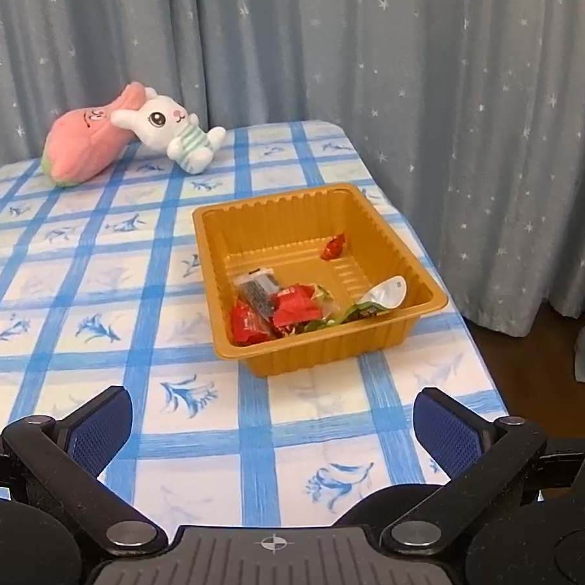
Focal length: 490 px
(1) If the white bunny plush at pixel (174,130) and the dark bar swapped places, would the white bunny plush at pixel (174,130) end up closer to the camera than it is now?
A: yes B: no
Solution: A
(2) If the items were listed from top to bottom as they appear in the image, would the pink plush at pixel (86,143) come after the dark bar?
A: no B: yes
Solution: A
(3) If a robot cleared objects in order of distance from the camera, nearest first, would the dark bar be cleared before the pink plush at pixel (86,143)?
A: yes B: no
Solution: A
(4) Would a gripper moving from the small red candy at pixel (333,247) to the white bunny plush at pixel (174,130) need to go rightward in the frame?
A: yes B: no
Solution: B
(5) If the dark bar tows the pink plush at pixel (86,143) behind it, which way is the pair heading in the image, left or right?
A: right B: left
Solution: A
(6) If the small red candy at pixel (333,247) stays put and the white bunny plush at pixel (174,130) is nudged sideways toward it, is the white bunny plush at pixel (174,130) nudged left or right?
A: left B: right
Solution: B
